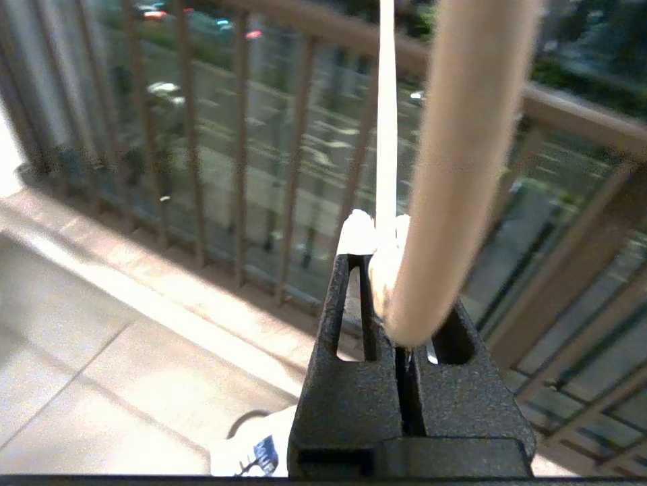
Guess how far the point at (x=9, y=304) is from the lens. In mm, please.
Maybe 1505mm.

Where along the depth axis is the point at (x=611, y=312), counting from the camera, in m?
Its depth is about 0.724m.

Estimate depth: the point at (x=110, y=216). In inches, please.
Roughly 54.0in.

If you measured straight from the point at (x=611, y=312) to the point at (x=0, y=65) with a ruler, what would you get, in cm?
My estimate is 151.6cm.

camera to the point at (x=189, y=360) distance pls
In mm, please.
Estimated at 1394mm.

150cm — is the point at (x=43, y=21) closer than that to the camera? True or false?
true

